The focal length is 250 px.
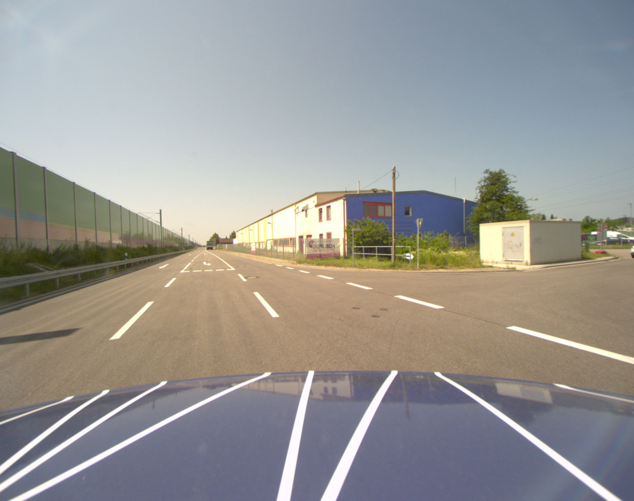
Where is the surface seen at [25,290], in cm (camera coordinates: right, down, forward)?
(-1068, 145, 873)

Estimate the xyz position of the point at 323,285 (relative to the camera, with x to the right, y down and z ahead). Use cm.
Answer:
(26, 151, 1064)

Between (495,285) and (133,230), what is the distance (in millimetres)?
40562

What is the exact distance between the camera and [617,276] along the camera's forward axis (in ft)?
41.6

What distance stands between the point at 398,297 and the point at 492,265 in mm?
13676

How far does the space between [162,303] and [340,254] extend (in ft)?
56.5

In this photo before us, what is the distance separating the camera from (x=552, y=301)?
753 centimetres

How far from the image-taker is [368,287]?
1008 cm

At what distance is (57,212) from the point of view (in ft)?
53.5

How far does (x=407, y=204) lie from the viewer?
28.4 meters

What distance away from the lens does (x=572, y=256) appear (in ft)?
59.3

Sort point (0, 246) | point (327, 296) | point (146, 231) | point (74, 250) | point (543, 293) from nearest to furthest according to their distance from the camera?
point (327, 296), point (543, 293), point (0, 246), point (74, 250), point (146, 231)

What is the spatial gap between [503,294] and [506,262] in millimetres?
10528

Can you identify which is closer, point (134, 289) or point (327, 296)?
point (327, 296)

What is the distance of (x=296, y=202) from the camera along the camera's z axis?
126 ft

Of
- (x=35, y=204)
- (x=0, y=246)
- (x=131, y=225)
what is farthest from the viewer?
(x=131, y=225)

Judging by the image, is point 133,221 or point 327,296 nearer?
point 327,296

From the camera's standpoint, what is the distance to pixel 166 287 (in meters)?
10.1

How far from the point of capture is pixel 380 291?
30.1ft

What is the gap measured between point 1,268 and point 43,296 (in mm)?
2896

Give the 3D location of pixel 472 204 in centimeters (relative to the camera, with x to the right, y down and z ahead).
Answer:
(2046, -608, 3294)

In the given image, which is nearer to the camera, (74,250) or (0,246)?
(0,246)

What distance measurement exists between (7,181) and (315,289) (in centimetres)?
1682
